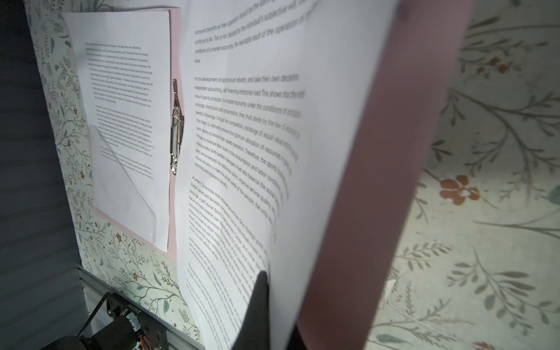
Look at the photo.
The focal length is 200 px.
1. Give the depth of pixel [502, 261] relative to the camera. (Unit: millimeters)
It's about 121 millimeters away.
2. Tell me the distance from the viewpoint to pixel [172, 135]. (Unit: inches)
It's roughly 9.7 inches from the lens.
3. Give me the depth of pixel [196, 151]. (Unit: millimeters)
Roughly 210 millimeters from the viewpoint.
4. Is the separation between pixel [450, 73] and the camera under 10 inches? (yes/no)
Yes.
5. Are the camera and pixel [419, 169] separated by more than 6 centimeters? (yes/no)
Yes.
